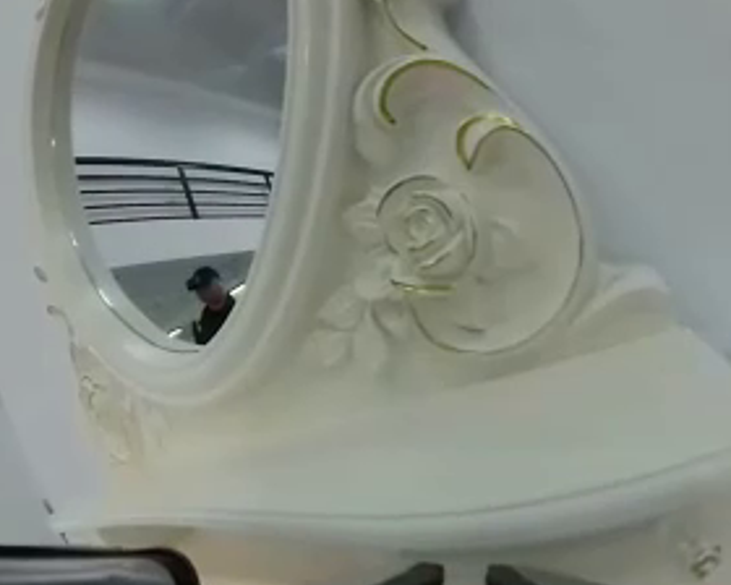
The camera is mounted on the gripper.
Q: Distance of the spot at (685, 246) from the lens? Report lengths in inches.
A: about 7.3 in
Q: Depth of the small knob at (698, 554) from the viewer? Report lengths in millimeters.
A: about 80 mm
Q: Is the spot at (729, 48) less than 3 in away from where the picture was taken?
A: no
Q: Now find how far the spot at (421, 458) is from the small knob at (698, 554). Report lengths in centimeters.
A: about 11.7 cm
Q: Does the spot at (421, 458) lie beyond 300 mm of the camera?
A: no
